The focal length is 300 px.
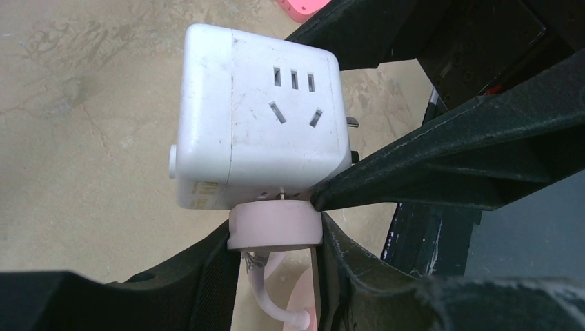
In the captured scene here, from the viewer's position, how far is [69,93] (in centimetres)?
27.2

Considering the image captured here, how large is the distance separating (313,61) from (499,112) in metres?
0.06

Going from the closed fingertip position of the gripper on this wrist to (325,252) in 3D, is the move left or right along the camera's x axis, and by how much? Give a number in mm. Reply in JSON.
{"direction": "right", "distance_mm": 19}

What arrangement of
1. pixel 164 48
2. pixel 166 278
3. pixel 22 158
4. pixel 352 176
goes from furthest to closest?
pixel 164 48
pixel 22 158
pixel 352 176
pixel 166 278

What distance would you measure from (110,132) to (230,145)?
0.25 m

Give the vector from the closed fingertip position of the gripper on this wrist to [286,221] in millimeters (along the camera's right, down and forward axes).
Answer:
(4, -6, -48)

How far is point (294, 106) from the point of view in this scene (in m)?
0.10

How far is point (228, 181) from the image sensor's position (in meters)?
0.09

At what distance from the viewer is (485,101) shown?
0.08 m

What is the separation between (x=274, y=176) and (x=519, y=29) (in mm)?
102

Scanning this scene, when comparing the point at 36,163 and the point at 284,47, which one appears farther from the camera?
the point at 36,163

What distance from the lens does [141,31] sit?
0.32 metres

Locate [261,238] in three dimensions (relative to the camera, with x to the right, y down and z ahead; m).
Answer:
(-0.012, 0.024, 0.098)

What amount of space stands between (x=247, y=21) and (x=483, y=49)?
0.32 meters

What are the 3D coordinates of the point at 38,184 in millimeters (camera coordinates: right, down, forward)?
(-215, 14, 244)

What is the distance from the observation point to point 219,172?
0.284ft

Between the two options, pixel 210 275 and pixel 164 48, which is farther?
pixel 164 48

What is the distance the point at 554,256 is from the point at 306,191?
0.52m

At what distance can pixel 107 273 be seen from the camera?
0.798ft

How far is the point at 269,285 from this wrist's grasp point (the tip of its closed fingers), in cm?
16.6

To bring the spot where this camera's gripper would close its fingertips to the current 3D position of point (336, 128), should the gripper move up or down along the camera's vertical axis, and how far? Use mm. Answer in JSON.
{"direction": "up", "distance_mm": 38}

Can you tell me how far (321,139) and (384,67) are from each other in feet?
1.25

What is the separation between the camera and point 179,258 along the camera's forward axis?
0.300 ft

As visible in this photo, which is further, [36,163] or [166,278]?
[36,163]

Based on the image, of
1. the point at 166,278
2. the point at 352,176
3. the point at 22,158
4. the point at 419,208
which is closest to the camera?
the point at 166,278

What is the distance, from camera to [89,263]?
24.0 centimetres

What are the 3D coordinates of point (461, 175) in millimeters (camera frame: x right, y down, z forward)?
(63, 3, 112)
